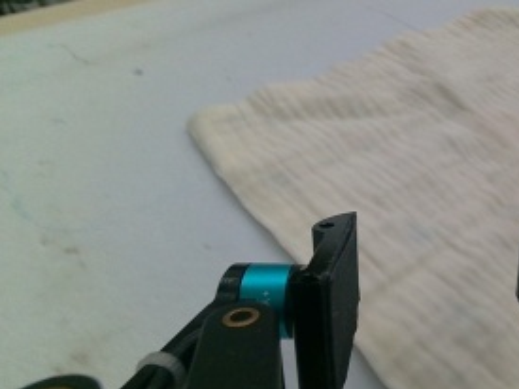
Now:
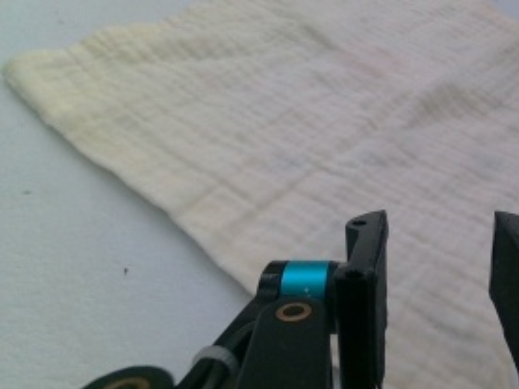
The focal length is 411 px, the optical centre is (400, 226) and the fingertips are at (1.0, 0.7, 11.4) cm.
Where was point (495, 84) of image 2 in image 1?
out of view
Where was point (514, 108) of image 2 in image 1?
out of view
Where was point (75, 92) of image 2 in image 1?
[240, 146]
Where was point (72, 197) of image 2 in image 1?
[239, 253]
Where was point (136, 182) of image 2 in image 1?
[288, 243]
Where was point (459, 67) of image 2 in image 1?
out of view
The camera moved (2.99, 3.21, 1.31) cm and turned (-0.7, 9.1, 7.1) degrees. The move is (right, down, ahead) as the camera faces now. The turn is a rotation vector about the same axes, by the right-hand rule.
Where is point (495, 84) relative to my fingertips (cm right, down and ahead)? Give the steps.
Same point in image 1: out of view, so can't triangulate
Depth by eye ≈ 25.9 cm
Right of the camera = (x − centre x) × depth / focal length = (495 − 400) × 25.9 / 411 = 6.0 cm
Down from the camera = (y − centre y) × depth / focal length = (84 − 226) × 25.9 / 411 = -8.9 cm
Offset = (right, down, depth) − fingertips = (6.0, -8.9, 25.9) − (1.0, 0.7, 11.4) = (5.0, -9.6, 14.5) cm
Is that point where the fingertips would close? no
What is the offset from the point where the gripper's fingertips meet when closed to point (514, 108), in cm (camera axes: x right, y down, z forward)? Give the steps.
Same point in image 1: out of view, so can't triangulate
Depth by eye ≈ 24.5 cm
Right of the camera = (x − centre x) × depth / focal length = (514 − 400) × 24.5 / 411 = 6.8 cm
Down from the camera = (y − centre y) × depth / focal length = (108 − 226) × 24.5 / 411 = -7.0 cm
Offset = (right, down, depth) − fingertips = (6.8, -7.0, 24.5) − (1.0, 0.7, 11.4) = (5.8, -7.7, 13.1) cm
Is that point where the fingertips would close? no
